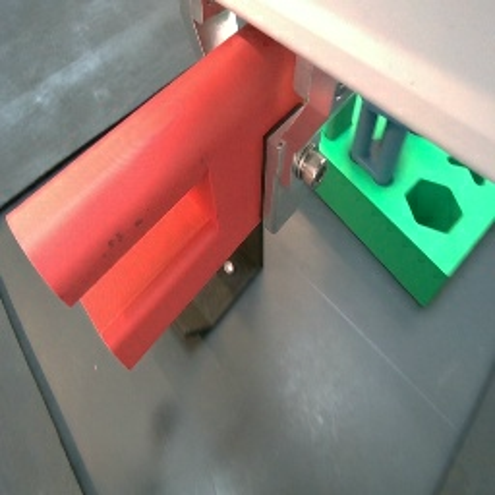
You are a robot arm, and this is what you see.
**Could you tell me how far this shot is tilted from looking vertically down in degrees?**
34

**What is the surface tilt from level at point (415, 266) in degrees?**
89

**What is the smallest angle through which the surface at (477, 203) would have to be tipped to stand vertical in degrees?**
89

